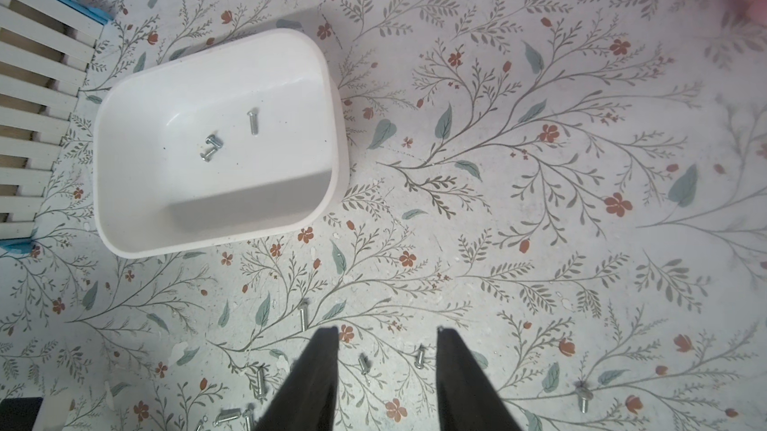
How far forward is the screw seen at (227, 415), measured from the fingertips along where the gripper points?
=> 106 mm
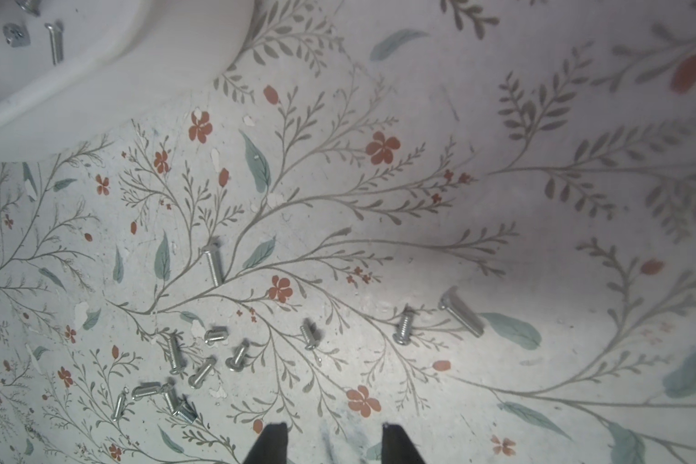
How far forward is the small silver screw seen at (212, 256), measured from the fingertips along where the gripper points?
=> 102 mm
